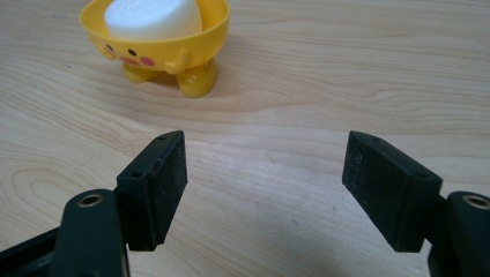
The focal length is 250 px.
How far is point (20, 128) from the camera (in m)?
0.213
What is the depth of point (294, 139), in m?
0.167
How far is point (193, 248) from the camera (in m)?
0.136
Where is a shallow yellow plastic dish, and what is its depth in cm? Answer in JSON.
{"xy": [180, 57], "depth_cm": 16.3}
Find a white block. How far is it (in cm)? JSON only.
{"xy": [140, 20], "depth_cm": 16.0}
